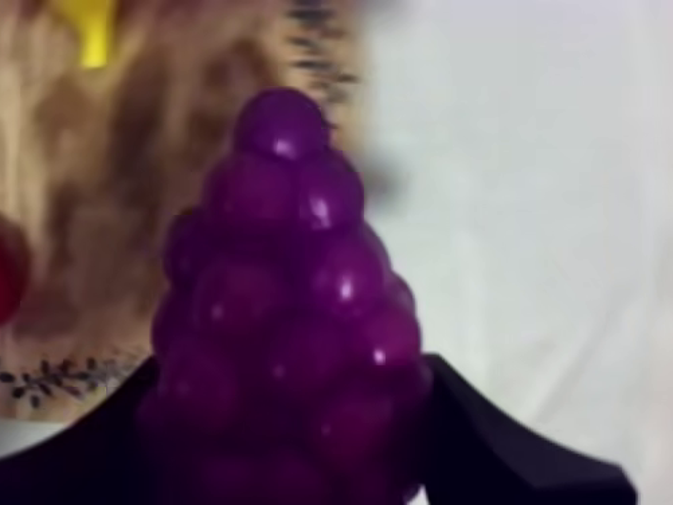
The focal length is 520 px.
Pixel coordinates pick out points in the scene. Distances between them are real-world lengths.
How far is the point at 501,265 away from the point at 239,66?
185mm

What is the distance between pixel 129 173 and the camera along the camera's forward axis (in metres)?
0.22

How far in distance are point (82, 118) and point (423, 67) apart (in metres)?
0.17

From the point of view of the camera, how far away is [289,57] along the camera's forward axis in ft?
0.73

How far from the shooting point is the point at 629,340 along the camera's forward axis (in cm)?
36.3

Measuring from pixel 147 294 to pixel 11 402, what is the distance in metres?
0.09

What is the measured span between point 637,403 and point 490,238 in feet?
0.81

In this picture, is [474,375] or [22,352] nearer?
[22,352]

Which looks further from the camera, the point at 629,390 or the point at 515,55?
the point at 629,390

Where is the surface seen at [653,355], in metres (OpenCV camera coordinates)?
(0.271, 0.087, 0.381)

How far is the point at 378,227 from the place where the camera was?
266 mm

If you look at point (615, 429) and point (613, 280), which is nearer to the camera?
point (613, 280)

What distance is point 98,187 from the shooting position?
21.6 cm

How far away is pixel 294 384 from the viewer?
0.296 feet

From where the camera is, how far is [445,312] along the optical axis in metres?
0.29

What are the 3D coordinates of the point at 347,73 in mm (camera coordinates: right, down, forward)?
(5, -83, 231)

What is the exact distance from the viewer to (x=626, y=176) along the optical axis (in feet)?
1.04

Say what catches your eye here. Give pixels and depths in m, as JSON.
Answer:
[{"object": "grapes", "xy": [285, 309], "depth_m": 0.093}]
